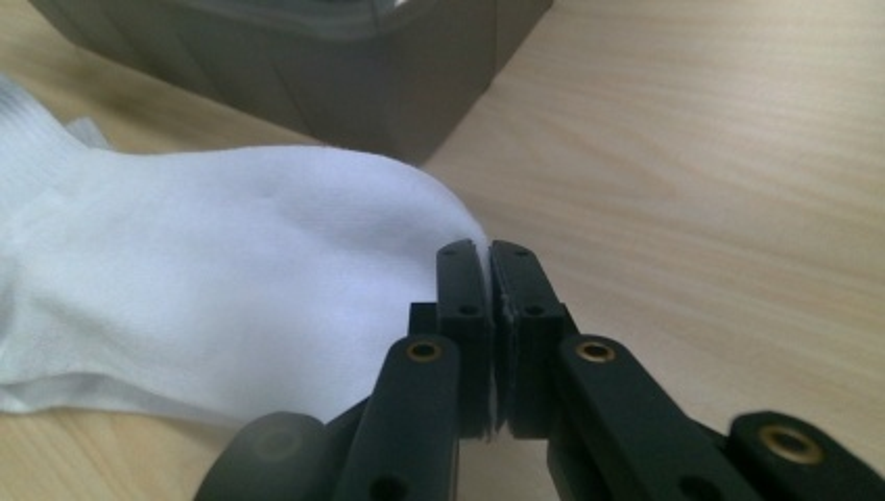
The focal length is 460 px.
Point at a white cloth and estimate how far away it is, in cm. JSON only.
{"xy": [216, 274], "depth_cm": 13.7}
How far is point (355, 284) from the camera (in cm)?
12.7
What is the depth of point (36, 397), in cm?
16.0
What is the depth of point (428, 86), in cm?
17.2
